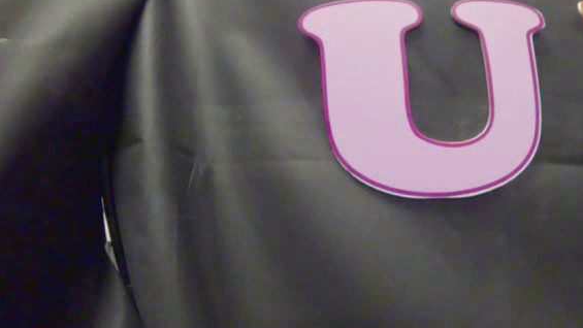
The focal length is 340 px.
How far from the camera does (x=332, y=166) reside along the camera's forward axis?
404mm

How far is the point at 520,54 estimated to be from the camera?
33.7 centimetres

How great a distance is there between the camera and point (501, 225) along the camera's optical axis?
0.349 m

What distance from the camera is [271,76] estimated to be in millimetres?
430

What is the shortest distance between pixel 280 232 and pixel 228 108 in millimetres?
194

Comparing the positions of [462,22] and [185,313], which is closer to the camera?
[185,313]

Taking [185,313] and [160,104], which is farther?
[160,104]

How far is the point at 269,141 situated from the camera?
0.421 meters

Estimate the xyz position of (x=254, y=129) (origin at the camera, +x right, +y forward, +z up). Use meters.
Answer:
(-0.047, 0.426, 0.051)

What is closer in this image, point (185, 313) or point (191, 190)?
point (185, 313)

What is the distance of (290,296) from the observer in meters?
0.391

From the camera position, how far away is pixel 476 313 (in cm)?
34.5

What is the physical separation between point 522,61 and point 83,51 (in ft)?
1.623

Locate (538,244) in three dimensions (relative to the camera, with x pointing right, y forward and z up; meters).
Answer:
(0.312, 0.334, -0.105)

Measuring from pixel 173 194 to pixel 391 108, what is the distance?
27.3 centimetres

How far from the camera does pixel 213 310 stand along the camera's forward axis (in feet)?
1.193

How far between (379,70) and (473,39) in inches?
5.27

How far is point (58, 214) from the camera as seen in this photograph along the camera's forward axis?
27.0 centimetres

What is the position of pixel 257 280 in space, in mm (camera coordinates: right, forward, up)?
(-46, 397, -163)

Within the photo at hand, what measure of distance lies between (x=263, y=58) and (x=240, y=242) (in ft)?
0.905

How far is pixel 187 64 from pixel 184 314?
1.167 ft
